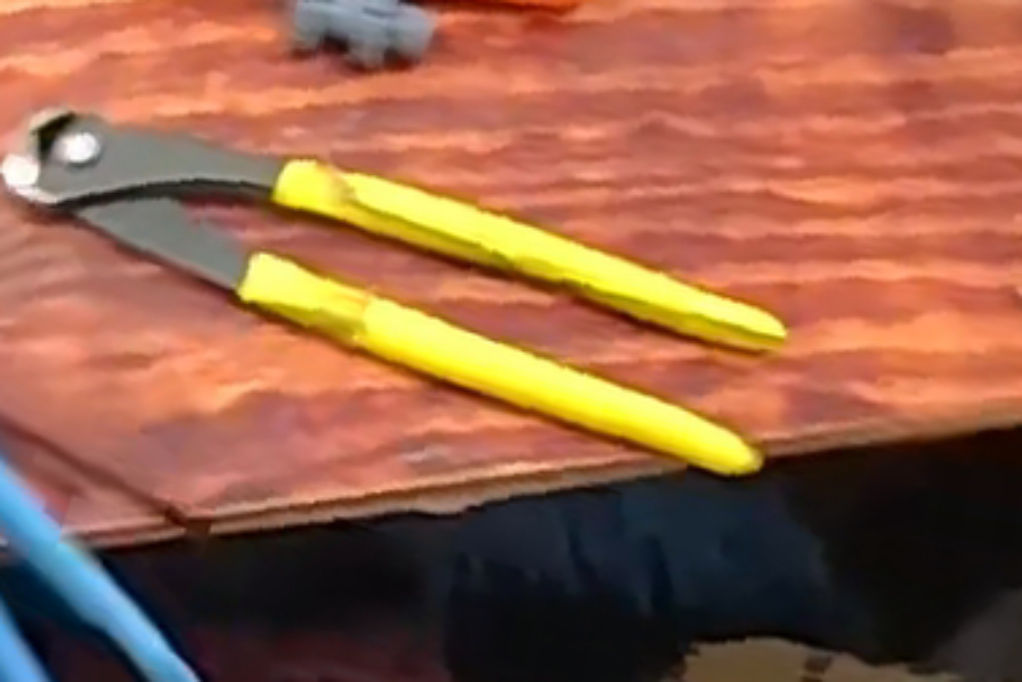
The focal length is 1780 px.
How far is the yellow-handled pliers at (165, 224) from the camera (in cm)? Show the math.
Opposite edges: (5, 188), (750, 441)
Real size parallel to the image plane ≈ 20.7 cm
Apparent size = √((750 - 5)² + (441 - 188)²) = 787 px
Distance from the camera = focal length · real size / apparent size = 1780 · 20.7 / 787 = 46.8 cm
